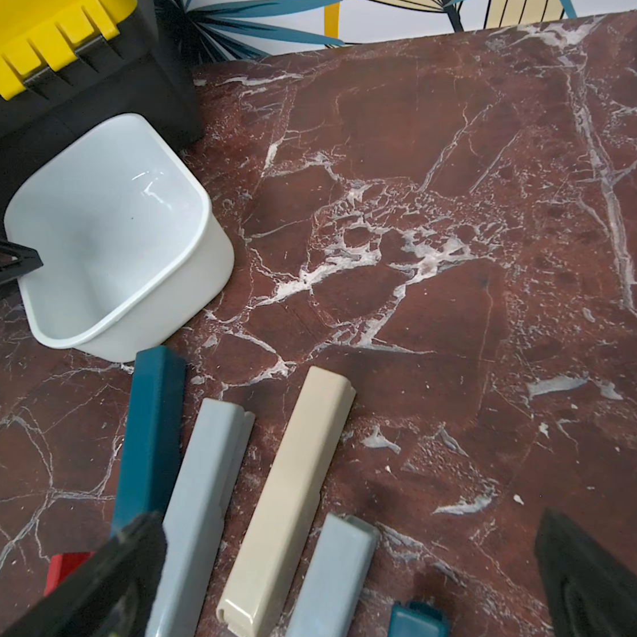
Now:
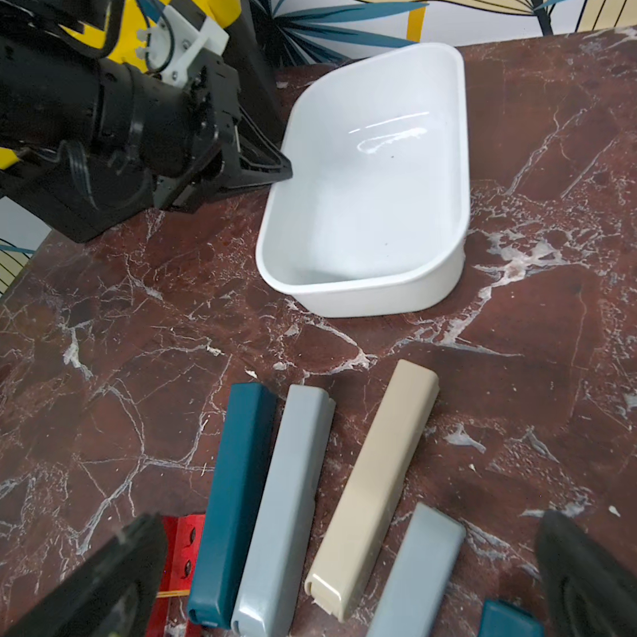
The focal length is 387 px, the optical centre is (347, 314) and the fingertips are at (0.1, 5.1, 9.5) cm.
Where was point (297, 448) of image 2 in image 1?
[205, 465]
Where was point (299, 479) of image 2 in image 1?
[204, 498]
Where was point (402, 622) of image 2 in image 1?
out of view
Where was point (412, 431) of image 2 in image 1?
[327, 437]
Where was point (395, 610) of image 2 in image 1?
[307, 624]
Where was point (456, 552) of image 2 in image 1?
[369, 556]
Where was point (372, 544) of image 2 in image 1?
[287, 558]
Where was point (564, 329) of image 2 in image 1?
[472, 323]
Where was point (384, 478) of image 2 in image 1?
[295, 489]
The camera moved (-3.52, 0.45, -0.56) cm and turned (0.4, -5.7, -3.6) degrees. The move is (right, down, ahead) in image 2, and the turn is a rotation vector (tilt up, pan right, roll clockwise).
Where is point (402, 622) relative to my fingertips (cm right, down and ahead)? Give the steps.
Match in image 1: out of view, so can't triangulate
Depth by eye ~ 19.4 cm
Right of the camera ~ 2.8 cm
Down from the camera ~ 14.5 cm
Offset = (right, down, depth) - fingertips = (2.8, 14.5, 19.4) - (0.1, 5.1, 9.5) = (2.7, 9.4, 9.9) cm
Would the fingertips close on that exact spot? no
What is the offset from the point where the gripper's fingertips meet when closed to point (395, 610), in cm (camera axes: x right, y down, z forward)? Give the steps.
Match in image 1: (307, 624)
Lens distortion: small
Corrected for the turn = (307, 624) rotated by (-0.4, 5.7, 3.6) degrees = (326, 624)
Parallax in x = 326 - 395 = -69 px
Pixels from centre = 326 - 347 = -21 px
Depth = (focal length * move right - pixels from centre * move ahead) / parallax = (387 * (-3.52) - (-21) * (-0.56)) / (-69) = (-1362.24 - 11.76) / (-69) = -1374 / (-69) = 19.9 cm
Right of the camera ~ 2.5 cm
Down from the camera ~ 14.3 cm
Offset = (right, down, depth) - fingertips = (2.5, 14.3, 19.9) - (0.1, 5.1, 9.5) = (2.4, 9.2, 10.4) cm
Would the fingertips close on that exact spot? no
